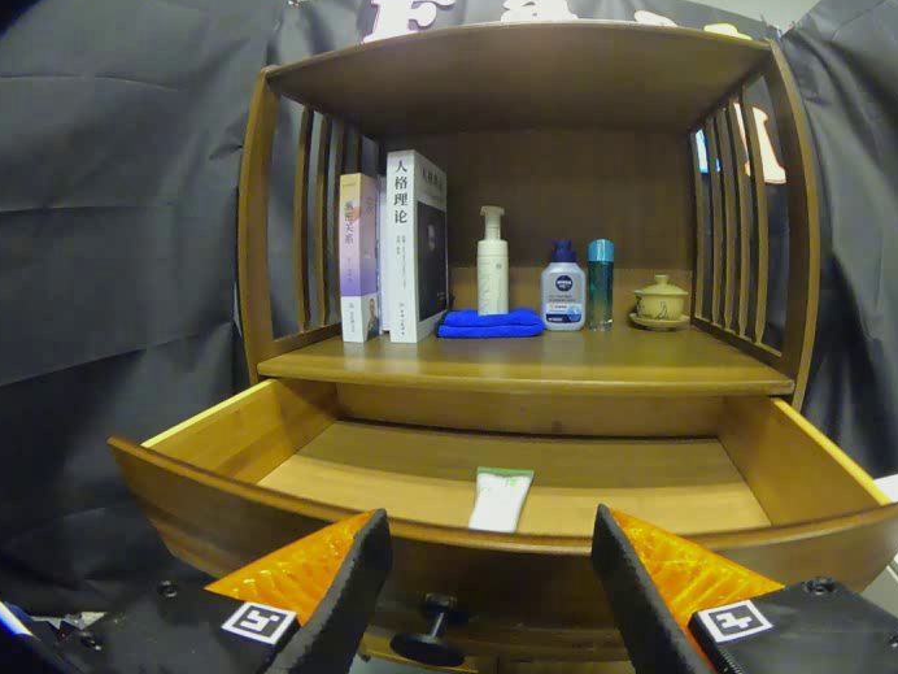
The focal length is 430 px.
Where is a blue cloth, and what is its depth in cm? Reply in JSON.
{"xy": [463, 320], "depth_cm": 54.4}
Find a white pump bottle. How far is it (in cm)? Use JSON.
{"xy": [492, 248], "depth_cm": 58.1}
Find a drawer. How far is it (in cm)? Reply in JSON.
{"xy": [273, 465], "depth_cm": 39.2}
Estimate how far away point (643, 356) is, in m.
0.425
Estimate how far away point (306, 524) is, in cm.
16.7
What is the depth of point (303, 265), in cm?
47.9
